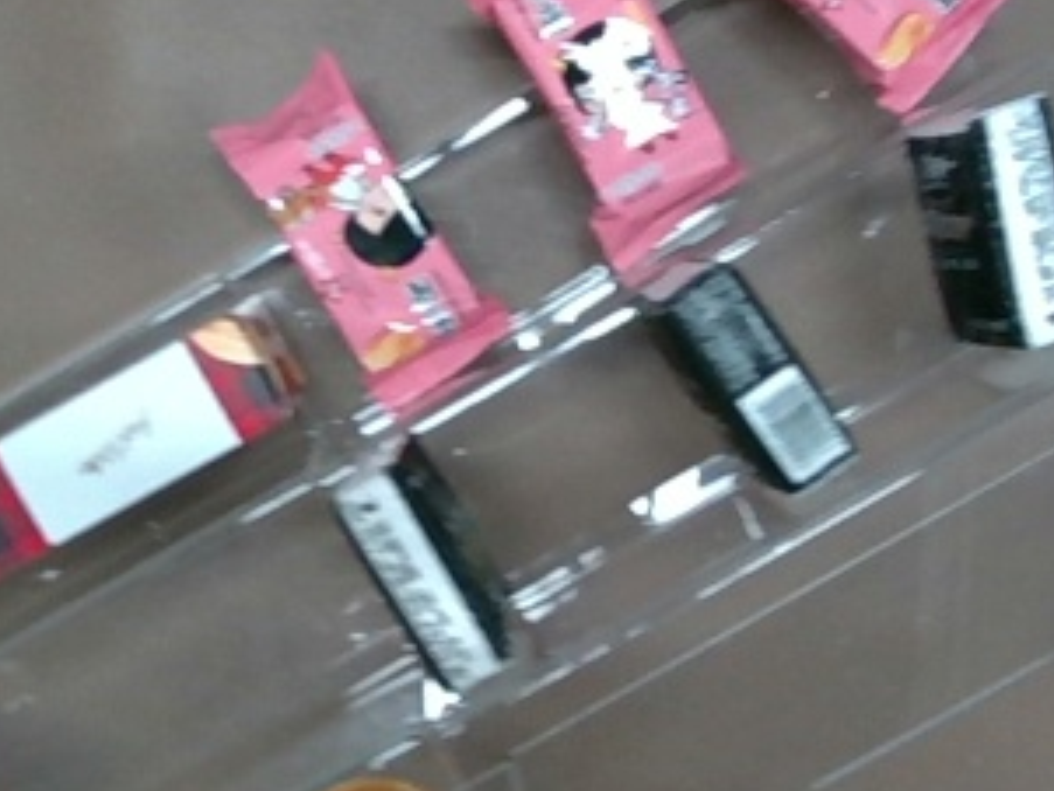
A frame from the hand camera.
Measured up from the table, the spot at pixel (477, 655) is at 14.2 cm.
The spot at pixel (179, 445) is 11.1 cm above the table.
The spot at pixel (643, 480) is 0.0 cm above the table.
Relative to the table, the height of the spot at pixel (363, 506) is 14.3 cm.
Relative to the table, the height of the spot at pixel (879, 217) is 0.0 cm.
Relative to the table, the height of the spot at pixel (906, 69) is 5.9 cm.
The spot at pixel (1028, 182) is 14.4 cm above the table.
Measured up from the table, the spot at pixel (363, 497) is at 14.3 cm.
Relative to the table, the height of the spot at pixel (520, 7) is 6.7 cm.
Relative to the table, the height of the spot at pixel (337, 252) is 6.7 cm.
